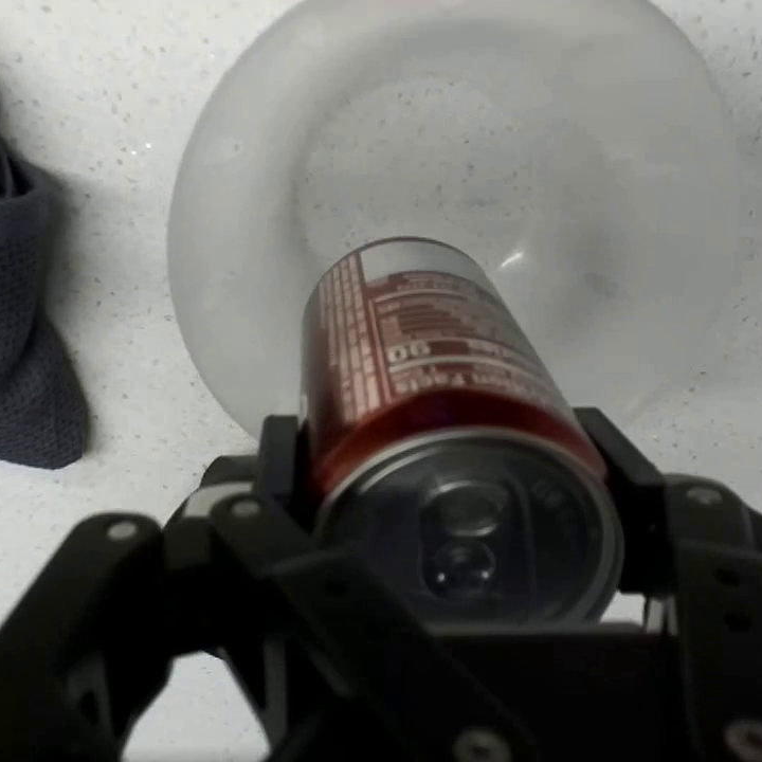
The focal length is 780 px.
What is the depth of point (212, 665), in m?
0.489
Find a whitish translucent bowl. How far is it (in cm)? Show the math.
Pixel: (230, 213)
Edges: (168, 222), (748, 203)
Apparent span = √((748 − 168)² + (222 − 203)²) = 580 px
Actual span ≈ 20.4 cm
Distance = focal length × actual span ÷ apparent span = 780 × 20.4 ÷ 580 = 27.4 cm
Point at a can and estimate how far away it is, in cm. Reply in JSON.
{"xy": [431, 328], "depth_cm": 14.9}
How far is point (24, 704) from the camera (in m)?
0.085
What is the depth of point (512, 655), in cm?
9.4
